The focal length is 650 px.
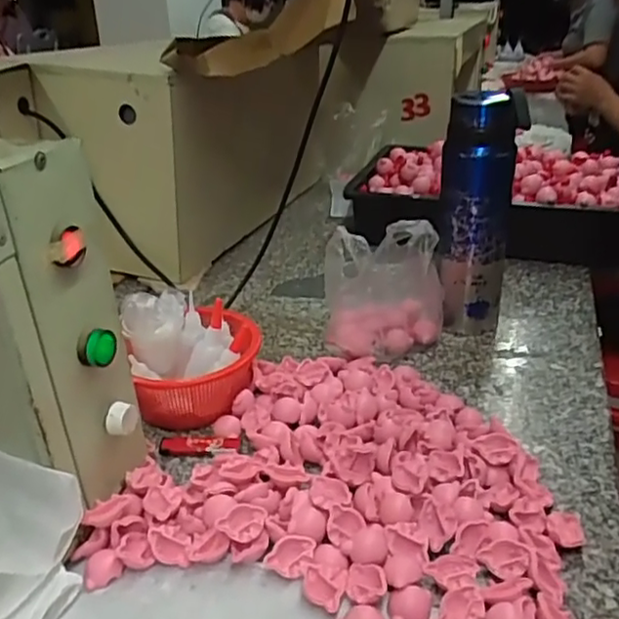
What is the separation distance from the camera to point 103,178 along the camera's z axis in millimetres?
950

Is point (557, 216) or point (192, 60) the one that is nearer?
point (192, 60)

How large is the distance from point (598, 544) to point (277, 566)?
0.243 metres

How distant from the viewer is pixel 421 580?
45.4cm

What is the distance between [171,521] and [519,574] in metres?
0.260

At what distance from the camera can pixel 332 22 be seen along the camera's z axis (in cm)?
70.2

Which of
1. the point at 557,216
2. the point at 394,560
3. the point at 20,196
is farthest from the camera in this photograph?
the point at 557,216

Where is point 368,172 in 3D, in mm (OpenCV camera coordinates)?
(98, -228, 1078)

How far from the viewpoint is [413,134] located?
1355 mm

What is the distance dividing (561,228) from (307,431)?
560mm

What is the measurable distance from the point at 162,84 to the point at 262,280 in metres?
0.299

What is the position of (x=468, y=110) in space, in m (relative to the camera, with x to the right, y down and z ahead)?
(0.165, -0.206, 0.672)

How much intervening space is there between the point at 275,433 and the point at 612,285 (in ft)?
3.161

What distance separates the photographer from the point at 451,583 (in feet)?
1.471

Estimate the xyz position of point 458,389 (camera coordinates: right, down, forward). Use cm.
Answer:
(15.6, 8.4, 67.9)

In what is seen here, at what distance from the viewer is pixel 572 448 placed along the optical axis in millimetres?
591

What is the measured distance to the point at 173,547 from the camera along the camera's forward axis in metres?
0.488

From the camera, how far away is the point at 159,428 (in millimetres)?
638

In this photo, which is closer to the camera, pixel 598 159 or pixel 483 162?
pixel 483 162

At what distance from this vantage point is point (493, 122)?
677 millimetres

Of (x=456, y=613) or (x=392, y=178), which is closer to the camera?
(x=456, y=613)

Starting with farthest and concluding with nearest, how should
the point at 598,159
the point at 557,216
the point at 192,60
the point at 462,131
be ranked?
the point at 598,159
the point at 557,216
the point at 192,60
the point at 462,131

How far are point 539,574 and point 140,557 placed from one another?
288 millimetres
